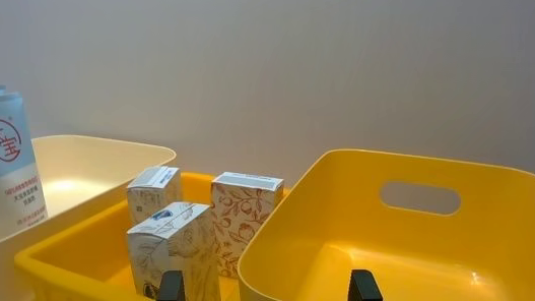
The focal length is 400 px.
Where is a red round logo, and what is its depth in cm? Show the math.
Location: (3, 137)
Endpoints: (3, 120), (3, 160)
Size in pixels = 160 - 120 = 40 px
Actual size ≈ 3.6 cm
Distance from the camera = focal length × actual size / size in pixels = 400 × 3.6 / 40 = 36.0 cm
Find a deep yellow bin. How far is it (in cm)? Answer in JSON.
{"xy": [481, 266], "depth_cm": 40.9}
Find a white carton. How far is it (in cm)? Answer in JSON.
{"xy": [175, 239], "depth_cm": 26.9}
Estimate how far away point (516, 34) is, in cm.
38.0
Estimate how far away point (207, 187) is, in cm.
48.1
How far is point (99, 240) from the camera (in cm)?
37.2
